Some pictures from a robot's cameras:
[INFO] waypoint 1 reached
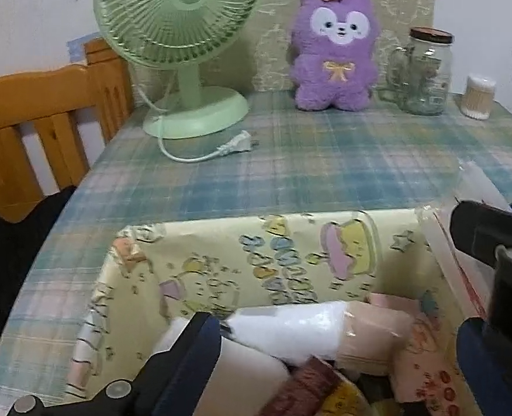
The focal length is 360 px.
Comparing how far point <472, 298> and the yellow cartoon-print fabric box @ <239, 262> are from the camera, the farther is the yellow cartoon-print fabric box @ <239, 262>.
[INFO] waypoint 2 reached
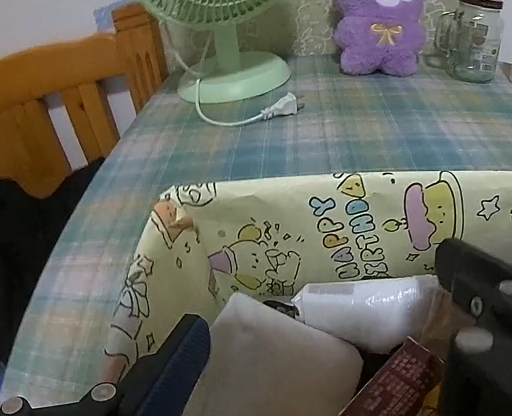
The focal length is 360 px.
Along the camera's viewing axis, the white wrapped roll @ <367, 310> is 5.6 inches out.
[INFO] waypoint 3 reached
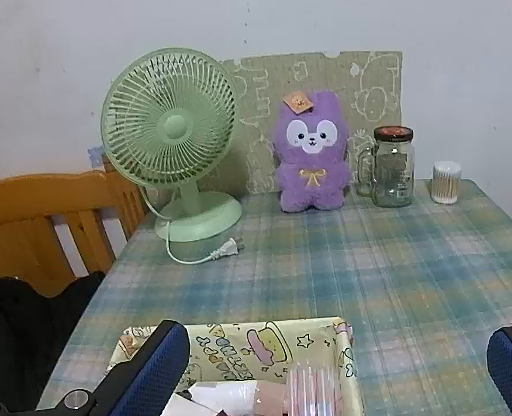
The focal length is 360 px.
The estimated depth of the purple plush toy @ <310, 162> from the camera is 24.7 inches.
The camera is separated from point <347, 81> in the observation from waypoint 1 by 20.2 inches.
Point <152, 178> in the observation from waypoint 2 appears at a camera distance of 14.1 inches.
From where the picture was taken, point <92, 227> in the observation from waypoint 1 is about 14.2 inches away.
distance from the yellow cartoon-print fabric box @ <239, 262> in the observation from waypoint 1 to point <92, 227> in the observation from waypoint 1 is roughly 9.2 inches
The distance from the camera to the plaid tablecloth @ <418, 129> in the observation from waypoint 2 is 14.4 inches.
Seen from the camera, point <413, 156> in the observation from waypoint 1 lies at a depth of 16.7 inches.
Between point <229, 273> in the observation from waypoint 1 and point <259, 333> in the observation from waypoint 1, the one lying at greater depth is point <229, 273> in the observation from waypoint 1.
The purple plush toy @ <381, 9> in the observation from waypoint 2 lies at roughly 17.1 inches from the camera.
